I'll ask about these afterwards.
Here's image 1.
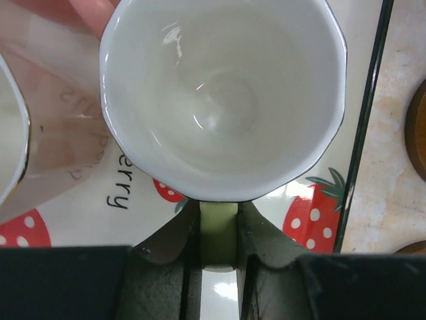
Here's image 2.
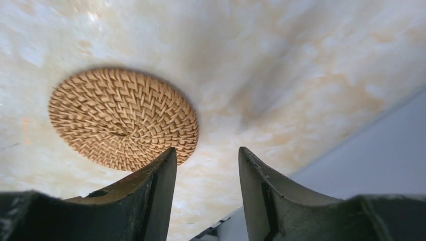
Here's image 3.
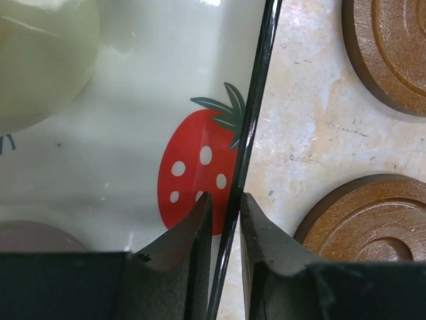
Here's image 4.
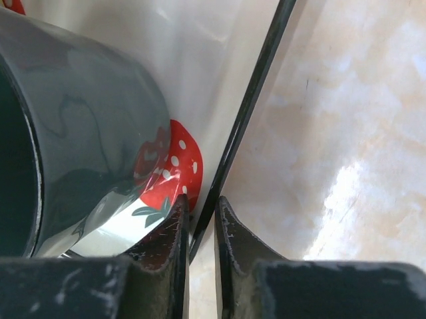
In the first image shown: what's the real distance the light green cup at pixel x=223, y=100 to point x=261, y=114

1.8 cm

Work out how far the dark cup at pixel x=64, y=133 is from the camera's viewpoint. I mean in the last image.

7.5 cm

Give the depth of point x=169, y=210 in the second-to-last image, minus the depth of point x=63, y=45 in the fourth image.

7.2 cm

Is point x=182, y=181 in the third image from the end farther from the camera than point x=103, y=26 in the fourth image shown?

yes

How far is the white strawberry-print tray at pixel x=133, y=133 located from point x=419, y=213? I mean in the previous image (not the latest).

16.1 cm

